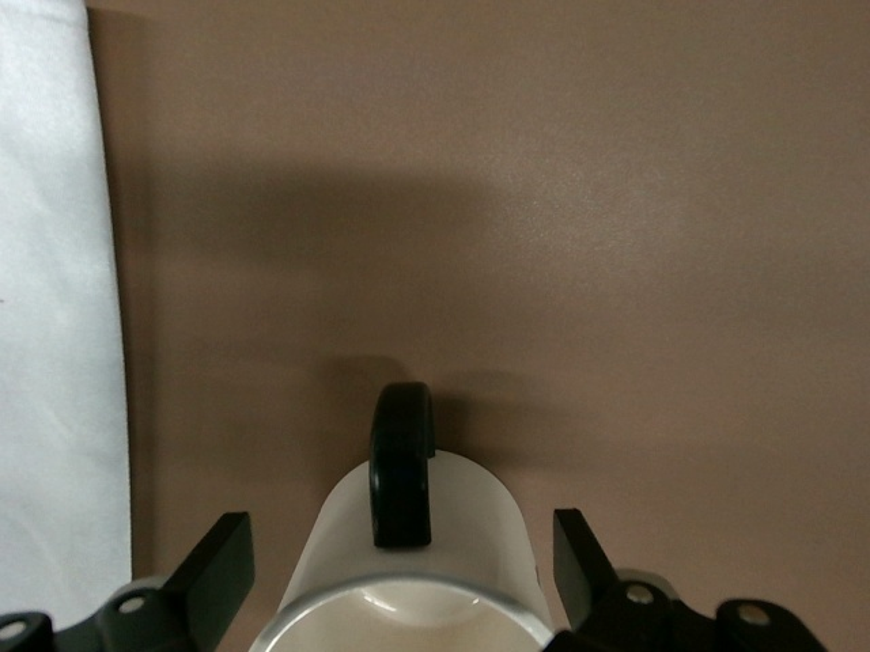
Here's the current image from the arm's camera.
Question: Distance, please: fingertips to the white mug at (408,557).
Answer: 0.024 metres

